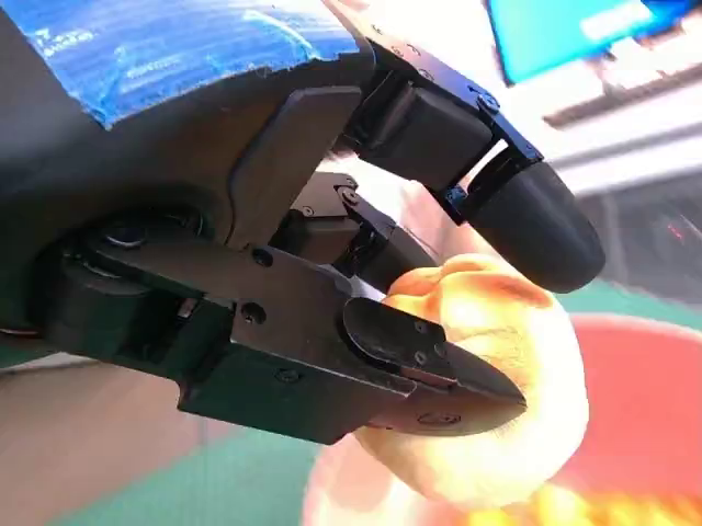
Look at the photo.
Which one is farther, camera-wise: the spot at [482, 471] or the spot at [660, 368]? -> The spot at [660, 368].
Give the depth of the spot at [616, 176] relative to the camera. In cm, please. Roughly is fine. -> 90 cm.
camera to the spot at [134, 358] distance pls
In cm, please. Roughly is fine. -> 7 cm.
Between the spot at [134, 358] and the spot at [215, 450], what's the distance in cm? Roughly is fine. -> 37 cm.
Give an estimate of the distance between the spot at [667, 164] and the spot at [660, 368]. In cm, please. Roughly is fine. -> 86 cm.
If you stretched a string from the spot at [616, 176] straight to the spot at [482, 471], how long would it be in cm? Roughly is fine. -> 98 cm.
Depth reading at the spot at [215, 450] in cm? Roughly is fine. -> 39 cm.
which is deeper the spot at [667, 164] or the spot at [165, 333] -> The spot at [667, 164].
